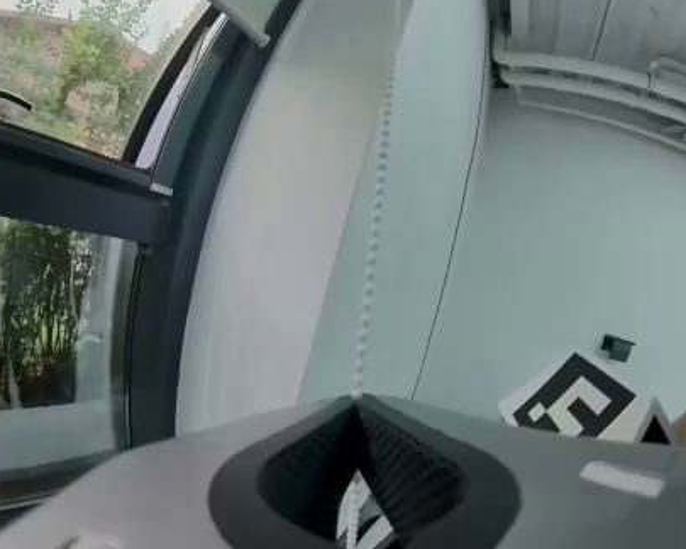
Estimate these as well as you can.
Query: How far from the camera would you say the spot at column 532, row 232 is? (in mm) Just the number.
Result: 1382
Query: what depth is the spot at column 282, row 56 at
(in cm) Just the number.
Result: 32.1
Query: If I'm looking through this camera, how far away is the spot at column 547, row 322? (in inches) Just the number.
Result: 50.7
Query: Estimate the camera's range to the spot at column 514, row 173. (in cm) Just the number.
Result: 145.2
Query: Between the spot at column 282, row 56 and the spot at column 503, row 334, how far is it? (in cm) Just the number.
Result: 168.1
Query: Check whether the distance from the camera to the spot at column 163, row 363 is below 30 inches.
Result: yes
